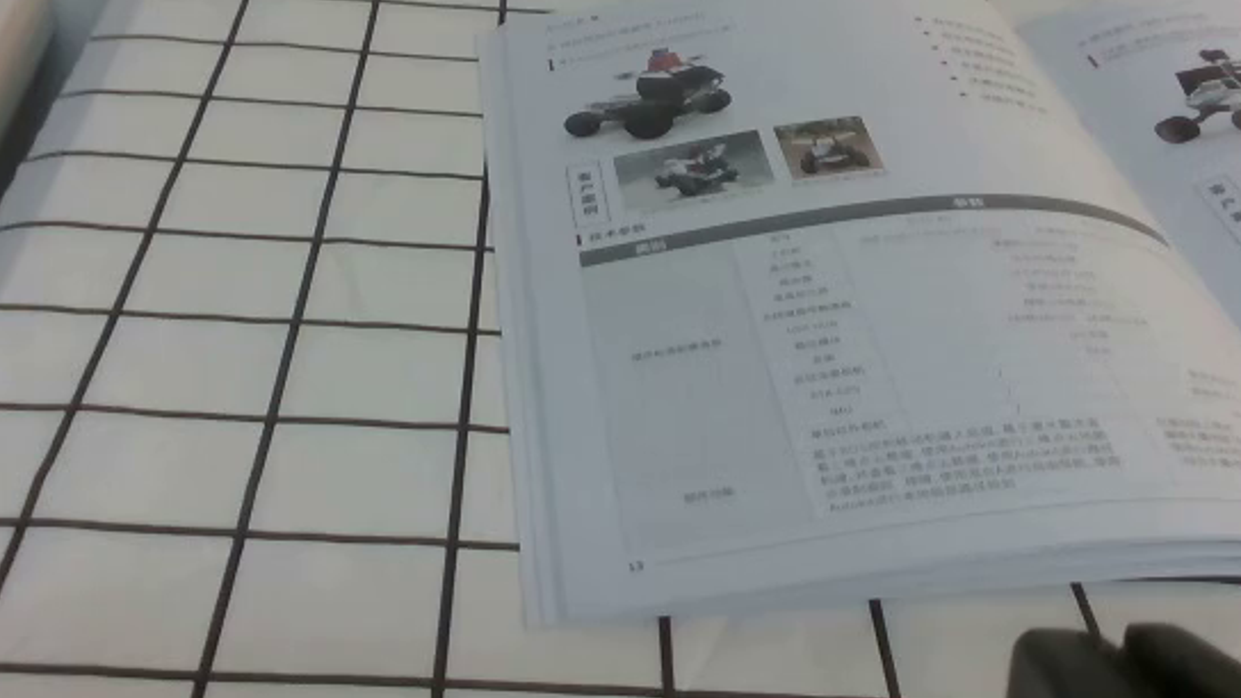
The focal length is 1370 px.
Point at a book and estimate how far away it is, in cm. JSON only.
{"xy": [879, 272], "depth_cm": 37.9}
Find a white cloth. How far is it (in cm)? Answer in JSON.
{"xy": [197, 407], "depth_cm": 34.3}
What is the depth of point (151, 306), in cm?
37.2
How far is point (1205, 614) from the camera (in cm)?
31.2
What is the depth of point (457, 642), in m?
0.293
